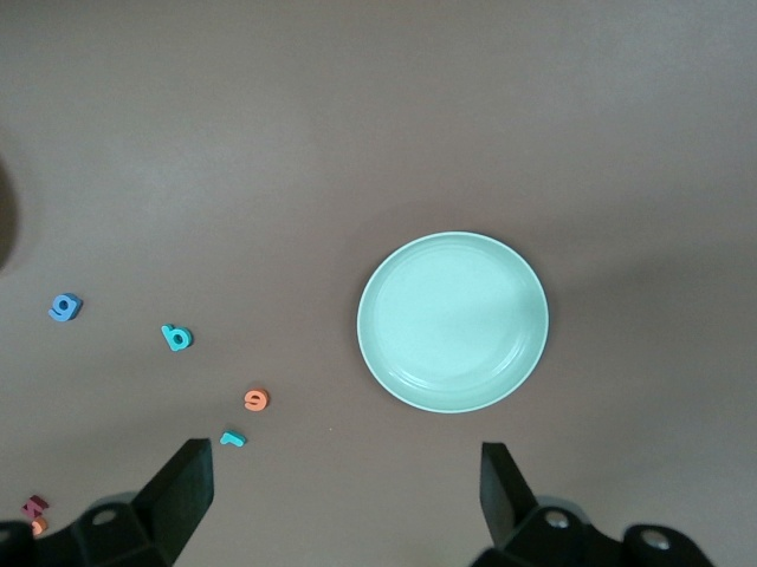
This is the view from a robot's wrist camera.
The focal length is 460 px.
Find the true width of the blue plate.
~7.8 inches

